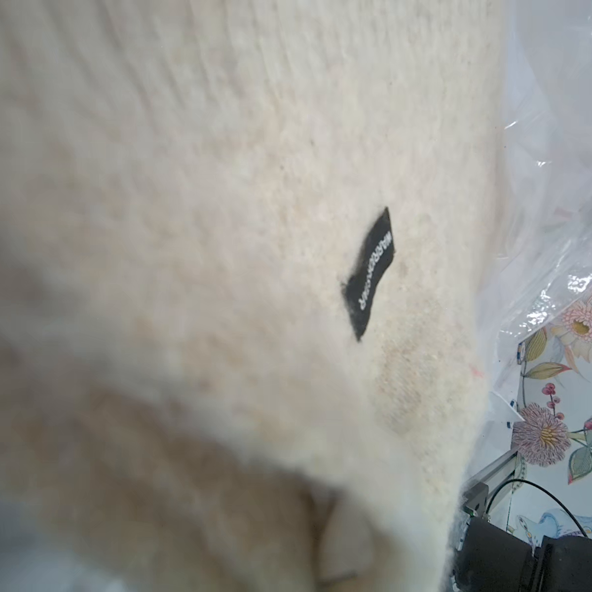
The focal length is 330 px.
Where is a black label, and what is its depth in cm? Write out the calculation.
Pixel: (378, 249)
Edge pixels: (350, 320), (389, 217)
Span in the image = √((389 − 350)² + (320 − 217)²) = 110 px
Physical span ≈ 4.1 cm
Depth = focal length × physical span / span in the image = 330 × 4.1 / 110 = 12.3 cm
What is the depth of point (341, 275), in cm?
10.5
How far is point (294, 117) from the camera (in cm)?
7.6
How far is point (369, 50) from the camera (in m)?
0.095
